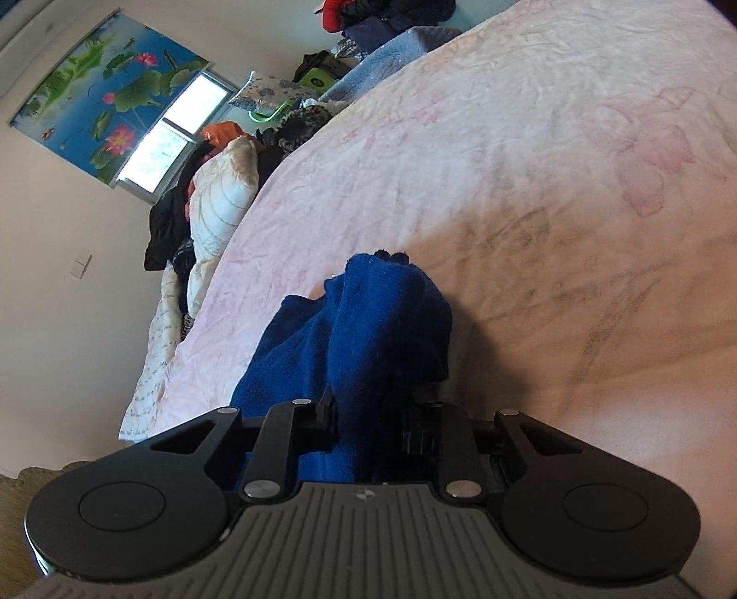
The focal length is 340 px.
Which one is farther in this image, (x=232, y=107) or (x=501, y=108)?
(x=232, y=107)

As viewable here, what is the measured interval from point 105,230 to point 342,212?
2115mm

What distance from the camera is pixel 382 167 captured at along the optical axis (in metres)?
0.33

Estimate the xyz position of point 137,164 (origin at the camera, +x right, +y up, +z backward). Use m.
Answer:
(-1.501, 0.962, -1.771)

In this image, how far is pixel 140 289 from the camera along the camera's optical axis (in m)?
1.84

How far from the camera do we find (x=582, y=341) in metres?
0.12

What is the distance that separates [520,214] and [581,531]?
6.56 inches

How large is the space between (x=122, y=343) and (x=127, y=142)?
1327 mm

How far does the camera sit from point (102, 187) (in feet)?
5.33

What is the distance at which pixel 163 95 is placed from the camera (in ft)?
5.80

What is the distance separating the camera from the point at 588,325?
118 millimetres

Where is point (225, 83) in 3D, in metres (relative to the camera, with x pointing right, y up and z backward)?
(-1.040, 1.702, -2.026)

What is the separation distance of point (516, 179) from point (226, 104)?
8.578 feet

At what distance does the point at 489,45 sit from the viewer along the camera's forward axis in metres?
0.29

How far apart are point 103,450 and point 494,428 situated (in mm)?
2553

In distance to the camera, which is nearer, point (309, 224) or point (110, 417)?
point (309, 224)

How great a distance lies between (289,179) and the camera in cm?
60.0

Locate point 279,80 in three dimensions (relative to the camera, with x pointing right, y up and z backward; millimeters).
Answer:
(-579, 1561, -1924)

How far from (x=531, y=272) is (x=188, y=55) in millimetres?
2880

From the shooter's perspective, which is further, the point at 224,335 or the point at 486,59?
the point at 224,335

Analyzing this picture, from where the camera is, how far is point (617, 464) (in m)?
0.06

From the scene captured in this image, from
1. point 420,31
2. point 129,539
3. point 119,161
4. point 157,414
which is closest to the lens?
point 129,539

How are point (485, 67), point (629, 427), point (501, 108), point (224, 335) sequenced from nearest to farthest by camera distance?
point (629, 427) < point (501, 108) < point (485, 67) < point (224, 335)
